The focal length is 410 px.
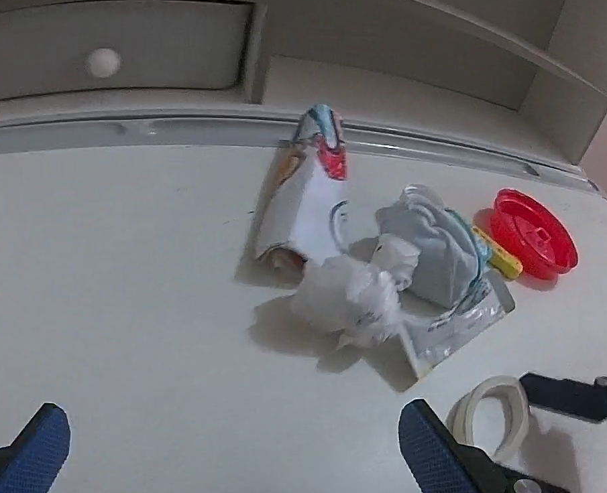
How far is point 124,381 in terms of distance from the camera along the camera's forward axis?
5.55 inches

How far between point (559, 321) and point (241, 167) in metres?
0.24

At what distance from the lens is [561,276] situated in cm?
28.2

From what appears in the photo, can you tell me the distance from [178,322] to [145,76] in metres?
0.23

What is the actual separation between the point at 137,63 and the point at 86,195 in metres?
0.14

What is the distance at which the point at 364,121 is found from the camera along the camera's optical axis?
0.35 meters

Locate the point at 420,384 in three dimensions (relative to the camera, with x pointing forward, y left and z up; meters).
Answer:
(0.179, -0.056, -0.062)

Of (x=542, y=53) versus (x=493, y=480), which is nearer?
(x=493, y=480)

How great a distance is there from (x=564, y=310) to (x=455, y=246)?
134 mm

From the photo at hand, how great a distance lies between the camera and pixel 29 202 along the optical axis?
0.19 meters

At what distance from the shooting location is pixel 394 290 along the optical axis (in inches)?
6.85

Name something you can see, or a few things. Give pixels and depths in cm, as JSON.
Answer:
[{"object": "white desk", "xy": [94, 272], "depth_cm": 17.3}]

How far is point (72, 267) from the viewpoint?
17.1 centimetres

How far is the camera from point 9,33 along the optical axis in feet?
0.73

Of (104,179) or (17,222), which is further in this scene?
(104,179)

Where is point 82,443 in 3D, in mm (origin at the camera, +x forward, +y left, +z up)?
(119, 77, -70)

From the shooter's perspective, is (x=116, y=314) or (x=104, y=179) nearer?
(x=116, y=314)

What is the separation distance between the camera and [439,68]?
1.644 ft
